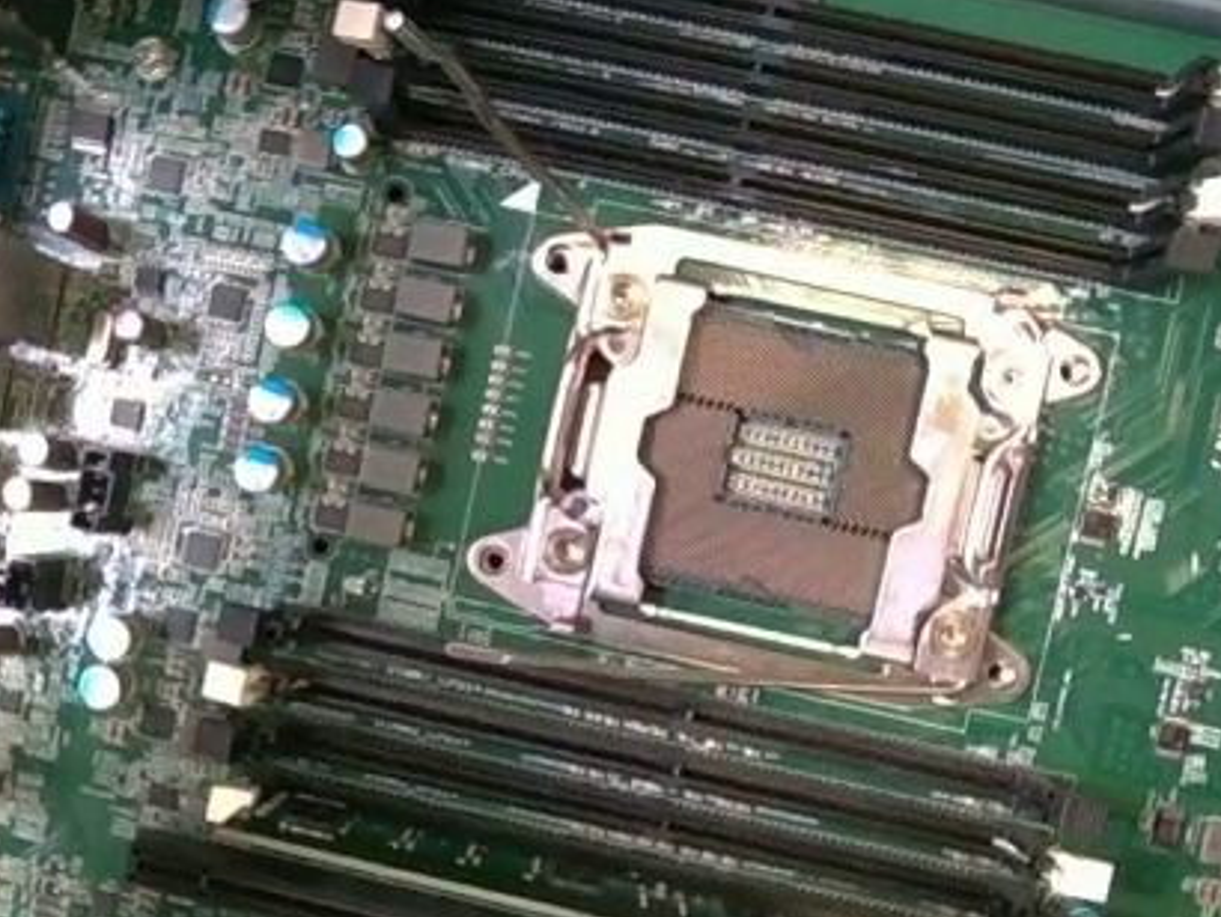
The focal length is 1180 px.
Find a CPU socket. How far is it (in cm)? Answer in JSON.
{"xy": [790, 430], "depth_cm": 21.3}
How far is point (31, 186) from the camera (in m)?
0.221
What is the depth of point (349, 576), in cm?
21.9
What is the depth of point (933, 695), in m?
0.210
